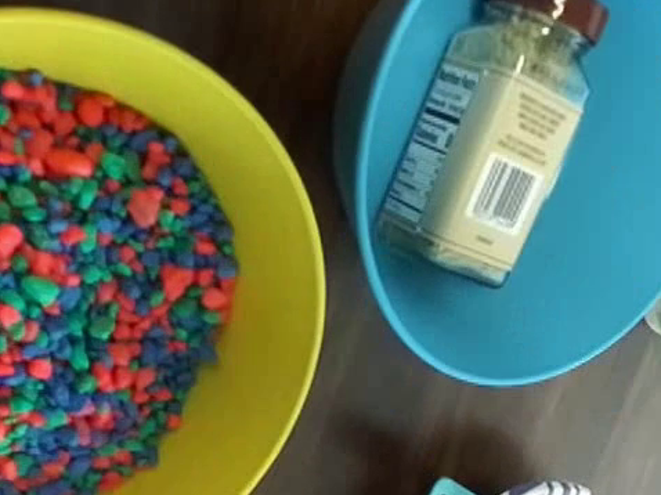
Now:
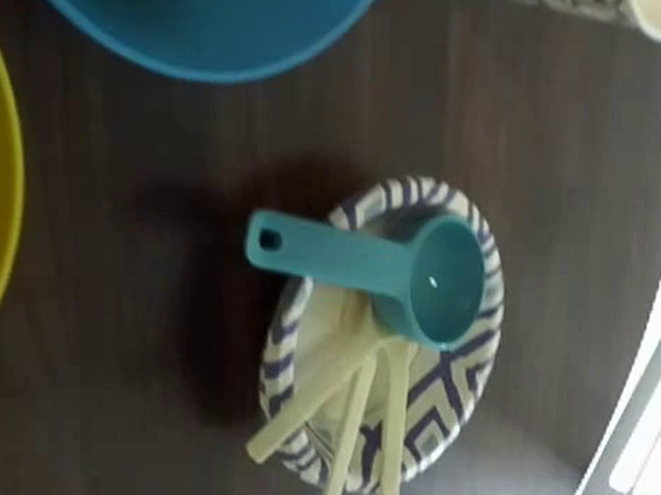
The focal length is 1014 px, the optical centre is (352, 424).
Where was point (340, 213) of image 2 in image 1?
out of view
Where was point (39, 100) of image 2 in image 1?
hidden
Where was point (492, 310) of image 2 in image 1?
out of view
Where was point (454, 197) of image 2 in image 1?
out of view
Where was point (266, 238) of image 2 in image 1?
out of view
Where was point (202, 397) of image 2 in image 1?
out of view
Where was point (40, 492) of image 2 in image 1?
out of view
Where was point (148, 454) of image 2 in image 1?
out of view
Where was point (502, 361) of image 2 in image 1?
out of view
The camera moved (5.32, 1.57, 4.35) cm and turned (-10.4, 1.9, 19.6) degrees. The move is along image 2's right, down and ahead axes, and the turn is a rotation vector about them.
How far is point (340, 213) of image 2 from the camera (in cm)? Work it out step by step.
Same point in image 1: out of view, so can't triangulate
Depth by eye ≈ 41.8 cm
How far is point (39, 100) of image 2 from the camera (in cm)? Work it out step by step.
Same point in image 1: hidden, so can't triangulate
Depth by eye ≈ 34.8 cm
